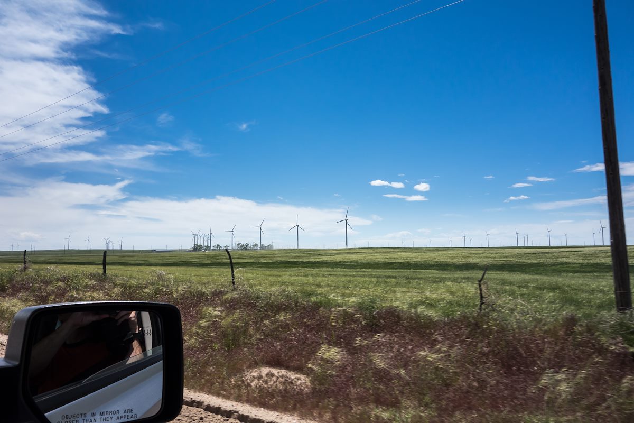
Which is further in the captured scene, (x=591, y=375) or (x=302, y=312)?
(x=302, y=312)

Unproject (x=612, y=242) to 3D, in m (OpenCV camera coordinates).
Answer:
(5.93, 0.63, 9.34)

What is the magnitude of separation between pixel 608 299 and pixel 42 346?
14.0 metres

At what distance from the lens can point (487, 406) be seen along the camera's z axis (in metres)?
6.25

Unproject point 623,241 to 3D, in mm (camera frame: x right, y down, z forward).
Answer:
(6010, 595, 9117)

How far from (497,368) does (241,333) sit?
5.38m

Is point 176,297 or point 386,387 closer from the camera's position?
point 386,387

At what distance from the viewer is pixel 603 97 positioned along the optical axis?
942cm

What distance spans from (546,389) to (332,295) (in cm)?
703

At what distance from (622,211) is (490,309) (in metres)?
3.19

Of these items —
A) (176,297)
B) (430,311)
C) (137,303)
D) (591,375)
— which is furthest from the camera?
(176,297)

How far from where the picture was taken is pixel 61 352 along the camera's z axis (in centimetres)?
212

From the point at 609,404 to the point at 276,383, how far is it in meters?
4.73

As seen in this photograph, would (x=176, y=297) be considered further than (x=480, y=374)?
Yes

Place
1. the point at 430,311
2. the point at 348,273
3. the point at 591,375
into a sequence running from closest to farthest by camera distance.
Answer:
the point at 591,375, the point at 430,311, the point at 348,273

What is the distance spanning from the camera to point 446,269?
40.8 m

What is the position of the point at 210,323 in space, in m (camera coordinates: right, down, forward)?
(-2.53, 2.66, 11.08)

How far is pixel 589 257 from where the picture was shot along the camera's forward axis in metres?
46.8

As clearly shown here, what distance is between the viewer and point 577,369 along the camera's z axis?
23.0 ft

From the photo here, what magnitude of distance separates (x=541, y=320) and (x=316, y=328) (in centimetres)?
447

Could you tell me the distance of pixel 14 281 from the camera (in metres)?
22.4

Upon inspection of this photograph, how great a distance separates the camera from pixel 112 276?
20.9 m

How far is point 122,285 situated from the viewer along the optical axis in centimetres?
1794
